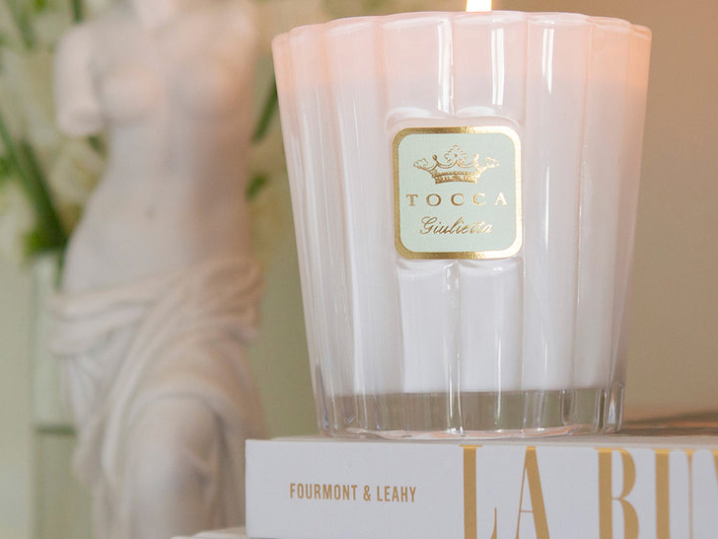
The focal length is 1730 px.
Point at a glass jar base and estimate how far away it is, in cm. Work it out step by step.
Pixel: (473, 414)
Edge pixels: (320, 418), (620, 411)
Size in the image = sqrt((620 - 320)^2 + (418 - 411)^2) = 300 px
Actual size: about 6.9 cm
Distance = focal length * actual size / size in the image = 1730 * 6.9 / 300 = 39.8 cm
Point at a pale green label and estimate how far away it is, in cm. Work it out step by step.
Pixel: (457, 192)
Edge pixels: (451, 126), (463, 258)
Size in the image = sqrt((463 - 451)^2 + (258 - 126)^2) = 133 px
Actual size: about 3.0 cm
Distance = focal length * actual size / size in the image = 1730 * 3.0 / 133 = 39.0 cm
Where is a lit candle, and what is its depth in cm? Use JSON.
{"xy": [465, 215], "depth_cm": 39.0}
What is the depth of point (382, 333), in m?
0.401
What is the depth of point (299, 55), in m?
0.409
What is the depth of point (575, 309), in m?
0.401
